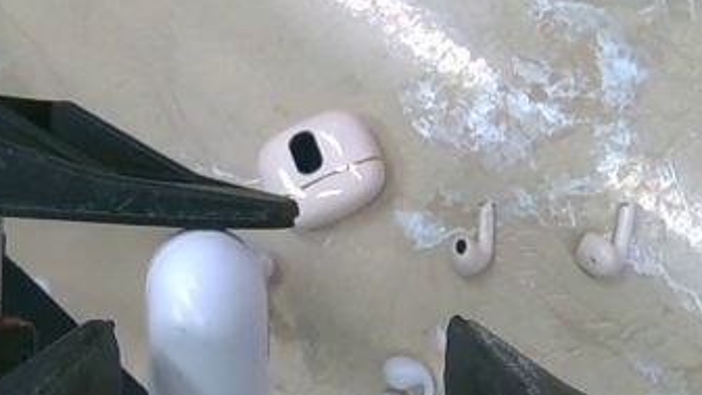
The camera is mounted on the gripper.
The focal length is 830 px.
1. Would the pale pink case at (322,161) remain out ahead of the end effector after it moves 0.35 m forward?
No
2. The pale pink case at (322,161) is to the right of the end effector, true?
Yes
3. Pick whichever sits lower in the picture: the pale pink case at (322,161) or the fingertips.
The fingertips
